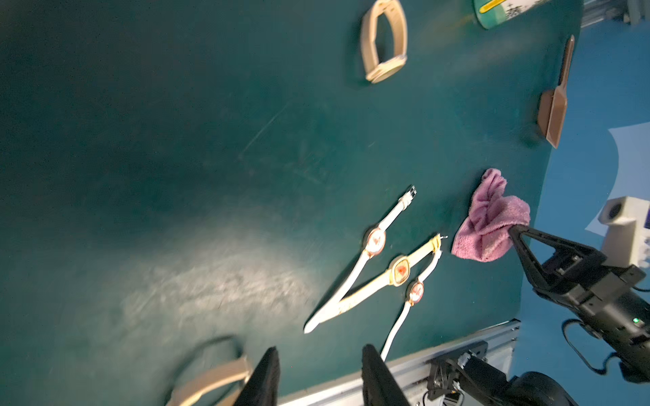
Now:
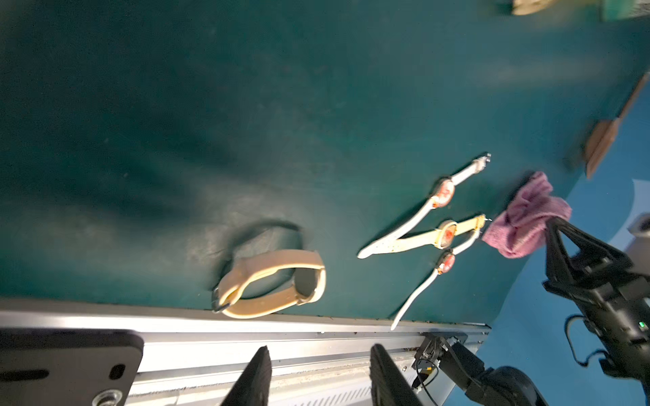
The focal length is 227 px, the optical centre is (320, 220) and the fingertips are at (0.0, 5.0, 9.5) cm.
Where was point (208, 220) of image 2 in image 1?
[136, 369]
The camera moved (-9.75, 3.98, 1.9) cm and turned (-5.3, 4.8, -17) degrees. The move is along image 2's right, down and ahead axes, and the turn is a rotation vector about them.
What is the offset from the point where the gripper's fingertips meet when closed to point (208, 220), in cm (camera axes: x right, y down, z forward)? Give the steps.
Same point in image 1: (136, 369)
Lens distortion: small
Corrected for the turn = (136, 369) rotated by (5.3, -4.8, 17) degrees = (77, 288)
Disparity in x = 77 − 208 = -131 px
Pixels from centre = 77 − 320 = -243 px
Depth = (focal length × move right − pixels from centre × move ahead) ÷ disparity = (227 × (-9.75) − (-243) × 1.9) ÷ (-131) = (-2213.25 − (-461.7)) ÷ (-131) = -1751.55 ÷ (-131) = 13.4 cm
Right of the camera = (x − centre x) × depth ÷ focal length = (208 − 320) × 13.4 ÷ 227 = -6.6 cm
Down from the camera = (y − centre y) × depth ÷ focal length = (220 − 220) × 13.4 ÷ 227 = 0.0 cm
From the fingertips = (right, down, depth) − fingertips = (-6.6, 0.0, 13.4) − (0.0, 5.0, 9.5) = (-6.6, -5.0, 3.9) cm
Between the fingers? no
